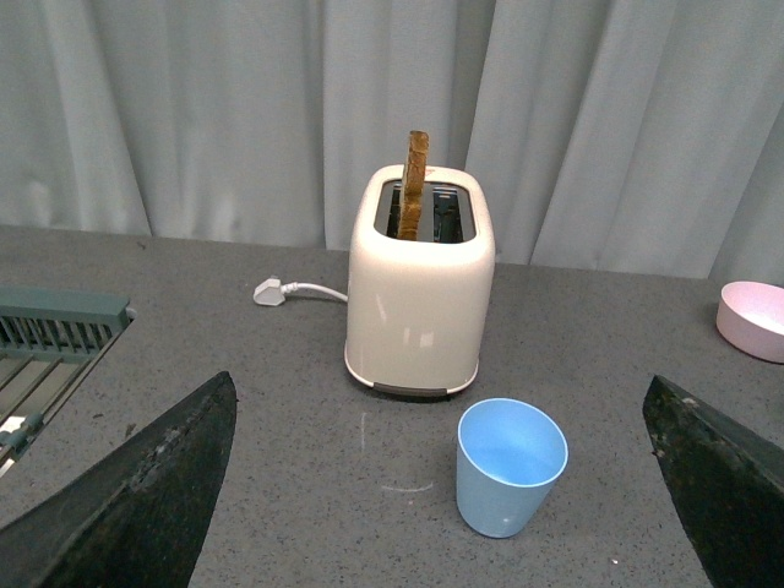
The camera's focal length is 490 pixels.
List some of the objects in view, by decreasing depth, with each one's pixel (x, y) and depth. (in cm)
1. green dish rack: [50, 339], 58.6 cm
2. cream toaster: [417, 310], 41.8 cm
3. light blue cup: [511, 453], 39.7 cm
4. bread slice: [418, 148], 38.0 cm

